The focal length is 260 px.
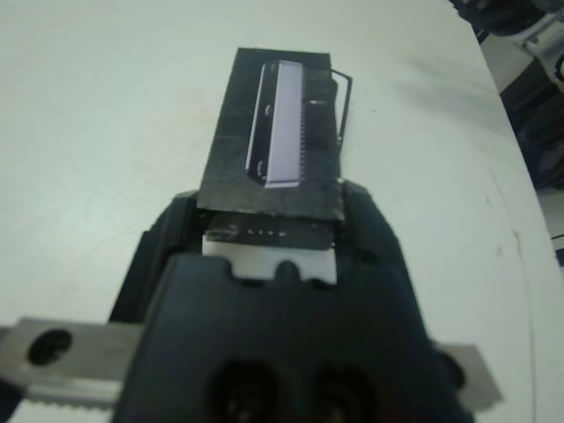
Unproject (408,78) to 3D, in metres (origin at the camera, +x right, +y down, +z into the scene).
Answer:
(0.158, -0.149, 0.288)

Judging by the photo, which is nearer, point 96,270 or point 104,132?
point 96,270

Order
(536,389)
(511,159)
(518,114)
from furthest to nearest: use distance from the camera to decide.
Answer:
(518,114) → (511,159) → (536,389)

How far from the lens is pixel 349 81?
0.210 metres

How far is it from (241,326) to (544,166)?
0.906m

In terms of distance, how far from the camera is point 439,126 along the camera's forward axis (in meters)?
0.252

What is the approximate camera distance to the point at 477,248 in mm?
179

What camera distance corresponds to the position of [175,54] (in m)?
0.205

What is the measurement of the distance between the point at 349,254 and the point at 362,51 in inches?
11.91

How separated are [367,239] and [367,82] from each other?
240mm

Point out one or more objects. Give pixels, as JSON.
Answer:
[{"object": "lid", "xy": [278, 132]}]

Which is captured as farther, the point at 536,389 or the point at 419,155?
the point at 419,155

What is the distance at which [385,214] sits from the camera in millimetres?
174

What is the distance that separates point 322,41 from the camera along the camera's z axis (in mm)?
281

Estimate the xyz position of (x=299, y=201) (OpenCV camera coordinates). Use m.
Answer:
(0.012, -0.004, 0.093)

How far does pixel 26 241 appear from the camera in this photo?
11.0cm

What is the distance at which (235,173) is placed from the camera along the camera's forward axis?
0.327 ft

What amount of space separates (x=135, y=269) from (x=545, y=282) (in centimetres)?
26.2
